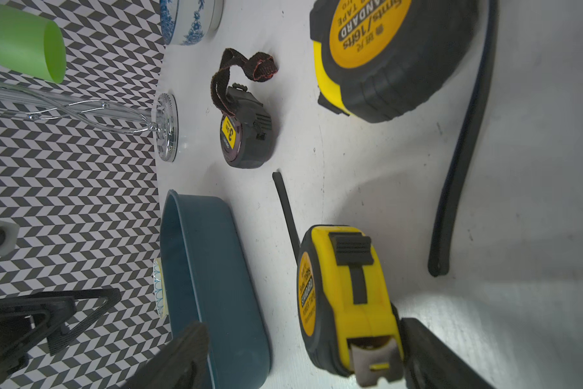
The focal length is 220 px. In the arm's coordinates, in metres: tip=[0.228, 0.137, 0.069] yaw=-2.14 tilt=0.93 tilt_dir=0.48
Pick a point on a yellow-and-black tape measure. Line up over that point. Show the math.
Yellow-and-black tape measure: pixel (348, 303)
Spot straight below the gripper: (368, 290)
Gap right in the picture ≈ 0.021 m (as if seen from straight overhead; perspective puts the point's pixel left of the landing spot)
Gap up in the picture ≈ 0.017 m (as if seen from straight overhead; perspective puts the point's pixel below the landing spot)
Picture right, in the arm's axes = (cos(yaw), sin(yaw)) = (cos(-2.14), sin(-2.14)) = (-0.539, -0.842)
Picture up, in the arm's axes = (-sin(yaw), cos(yaw)) = (0.842, -0.539)
Move = gap right × picture right + gap up × picture up = 0.021 × (-0.539, -0.842) + 0.017 × (0.842, -0.539) = (0.003, -0.027) m
Goal = tip + move = (0.228, 0.137) + (0.003, -0.027) = (0.231, 0.110) m
Length of the move = √(0.003² + (-0.027)²) = 0.027 m
Lined up to begin with (within 0.02 m)? 0.027 ≥ 0.02, so no
